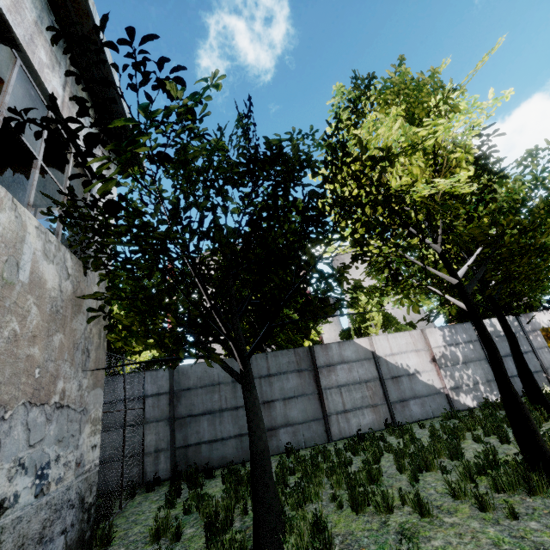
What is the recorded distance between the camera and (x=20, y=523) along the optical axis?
3.56 metres

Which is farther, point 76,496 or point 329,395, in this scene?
point 329,395

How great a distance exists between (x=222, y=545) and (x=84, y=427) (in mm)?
3343

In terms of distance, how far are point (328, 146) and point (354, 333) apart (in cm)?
1769

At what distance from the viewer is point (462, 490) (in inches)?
184

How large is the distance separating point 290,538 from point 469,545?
2328 mm

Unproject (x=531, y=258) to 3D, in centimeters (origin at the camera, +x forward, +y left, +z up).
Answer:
(565, -527, 34)

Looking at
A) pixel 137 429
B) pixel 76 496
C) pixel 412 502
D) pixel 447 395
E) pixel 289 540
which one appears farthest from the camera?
pixel 447 395

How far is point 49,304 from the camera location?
4.59m

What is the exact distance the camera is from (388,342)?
1283 centimetres

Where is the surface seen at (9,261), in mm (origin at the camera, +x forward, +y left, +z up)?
(3768, 3644, 182)

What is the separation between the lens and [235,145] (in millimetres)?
5266

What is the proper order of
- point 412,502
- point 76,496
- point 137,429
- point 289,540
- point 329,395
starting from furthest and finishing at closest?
point 329,395 > point 137,429 > point 76,496 > point 412,502 > point 289,540

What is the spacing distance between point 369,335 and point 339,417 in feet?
32.5

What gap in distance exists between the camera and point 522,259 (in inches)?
222

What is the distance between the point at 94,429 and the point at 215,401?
524cm

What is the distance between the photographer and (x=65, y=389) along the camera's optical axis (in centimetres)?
485

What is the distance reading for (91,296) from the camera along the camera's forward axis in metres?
4.56

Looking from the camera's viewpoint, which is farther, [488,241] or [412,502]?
[488,241]

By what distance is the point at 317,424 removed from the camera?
35.7 ft

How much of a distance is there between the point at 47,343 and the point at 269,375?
818 centimetres

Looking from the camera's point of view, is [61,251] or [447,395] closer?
[61,251]

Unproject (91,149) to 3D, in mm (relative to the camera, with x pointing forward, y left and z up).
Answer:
(2682, 1789, 1219)
